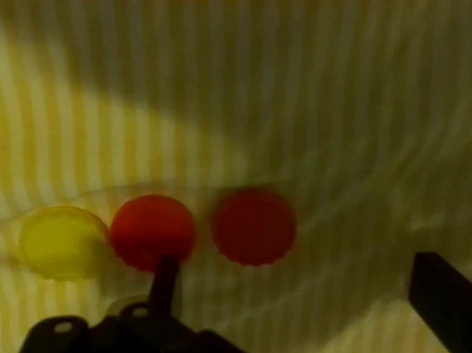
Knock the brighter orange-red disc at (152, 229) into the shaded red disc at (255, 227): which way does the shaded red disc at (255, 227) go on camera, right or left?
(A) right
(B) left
A
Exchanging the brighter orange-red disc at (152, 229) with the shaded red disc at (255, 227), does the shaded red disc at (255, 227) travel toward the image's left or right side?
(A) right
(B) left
B
